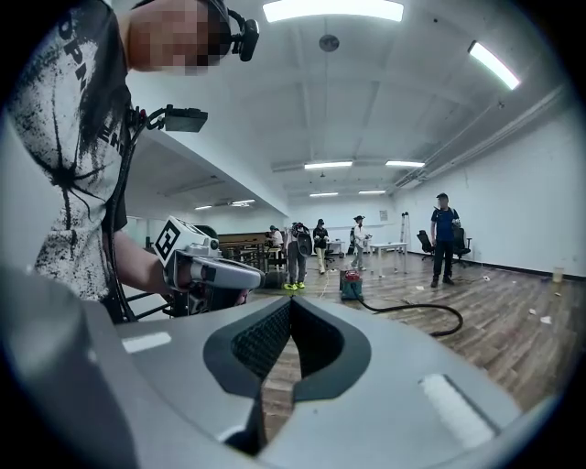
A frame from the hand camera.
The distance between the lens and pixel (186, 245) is 7.9 in.
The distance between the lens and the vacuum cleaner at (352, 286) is 77.7 in.
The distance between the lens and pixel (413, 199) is 177.0 in.
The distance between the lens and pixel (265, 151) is 149.7 in.
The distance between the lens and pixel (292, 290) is 103.5 in.
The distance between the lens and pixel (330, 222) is 224.2 in.
